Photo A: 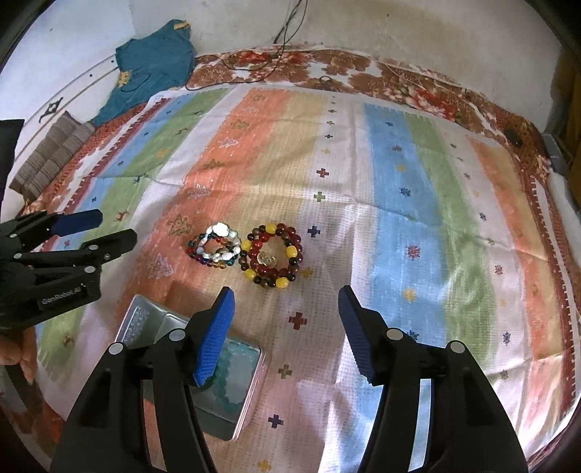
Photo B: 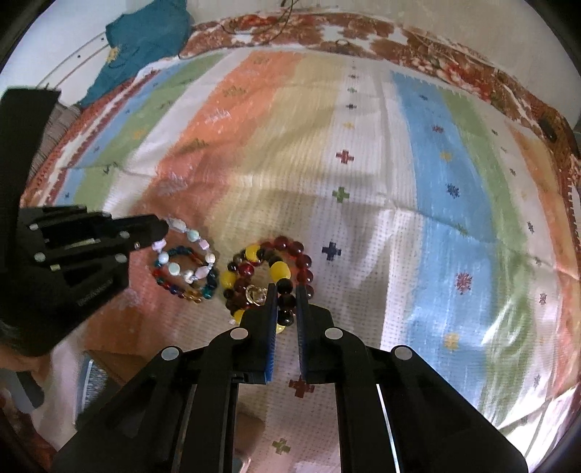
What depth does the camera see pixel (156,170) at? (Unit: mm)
The camera is 244 mm from pixel (156,170).

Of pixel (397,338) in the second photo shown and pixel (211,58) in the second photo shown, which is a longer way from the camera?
Probably pixel (211,58) in the second photo shown.

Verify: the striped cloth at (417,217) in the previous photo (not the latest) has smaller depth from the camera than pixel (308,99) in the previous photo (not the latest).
Yes.

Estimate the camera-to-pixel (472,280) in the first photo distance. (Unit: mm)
243 mm.

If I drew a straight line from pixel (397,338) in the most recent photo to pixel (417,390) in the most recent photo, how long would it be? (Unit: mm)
Best guess: 127 mm.

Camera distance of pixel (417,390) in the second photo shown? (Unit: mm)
45 mm from the camera.

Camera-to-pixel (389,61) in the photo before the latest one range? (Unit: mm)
The depth is 584 mm.

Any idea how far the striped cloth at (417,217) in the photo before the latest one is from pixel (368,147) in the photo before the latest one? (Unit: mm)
Approximately 171 mm.

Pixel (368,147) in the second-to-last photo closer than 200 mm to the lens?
No.

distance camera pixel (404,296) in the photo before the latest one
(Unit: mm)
It's roughly 242 mm from the lens.

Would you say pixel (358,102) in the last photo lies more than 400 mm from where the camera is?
No.

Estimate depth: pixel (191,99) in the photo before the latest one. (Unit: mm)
Roughly 535 mm from the viewpoint.

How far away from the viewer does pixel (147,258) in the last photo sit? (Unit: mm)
Looks like 197 mm.

